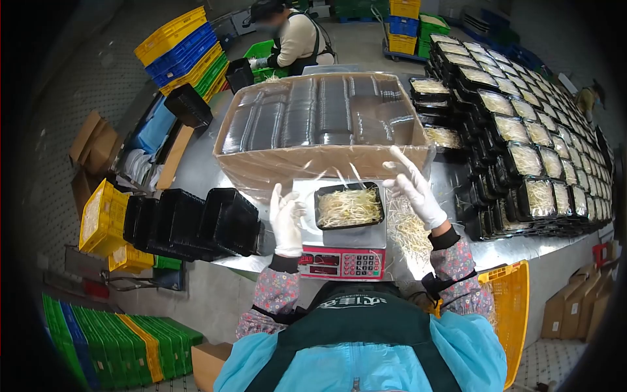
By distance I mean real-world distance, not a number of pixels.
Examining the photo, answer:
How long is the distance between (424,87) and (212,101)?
4.638ft

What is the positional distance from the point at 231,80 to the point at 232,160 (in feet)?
2.166

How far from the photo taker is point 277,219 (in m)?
0.417

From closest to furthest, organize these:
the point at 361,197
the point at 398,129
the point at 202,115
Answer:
the point at 361,197
the point at 398,129
the point at 202,115

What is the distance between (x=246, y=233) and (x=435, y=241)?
1.734 feet

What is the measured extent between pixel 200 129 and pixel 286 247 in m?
1.050

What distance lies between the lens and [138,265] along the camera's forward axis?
93.5 centimetres

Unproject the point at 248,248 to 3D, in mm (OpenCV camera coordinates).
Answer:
(-238, 179, 609)

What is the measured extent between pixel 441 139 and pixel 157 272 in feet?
7.768

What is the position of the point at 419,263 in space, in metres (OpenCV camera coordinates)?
(0.328, 0.232, 0.586)

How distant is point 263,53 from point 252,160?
1.399m

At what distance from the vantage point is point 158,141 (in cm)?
198.7

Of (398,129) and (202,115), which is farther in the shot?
(202,115)

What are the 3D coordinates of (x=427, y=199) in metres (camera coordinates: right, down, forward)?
(0.200, 0.011, 0.340)

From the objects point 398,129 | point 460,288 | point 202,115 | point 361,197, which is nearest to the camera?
point 460,288

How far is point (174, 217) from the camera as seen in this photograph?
525 millimetres

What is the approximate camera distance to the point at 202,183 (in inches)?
32.18

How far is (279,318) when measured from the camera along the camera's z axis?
36.6cm

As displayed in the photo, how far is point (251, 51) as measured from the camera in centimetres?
133.3

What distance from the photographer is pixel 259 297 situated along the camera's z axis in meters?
0.374

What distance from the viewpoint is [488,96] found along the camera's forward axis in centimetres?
47.3

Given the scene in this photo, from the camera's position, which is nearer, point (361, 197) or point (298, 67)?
point (361, 197)

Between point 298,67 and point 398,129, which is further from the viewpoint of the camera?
point 298,67
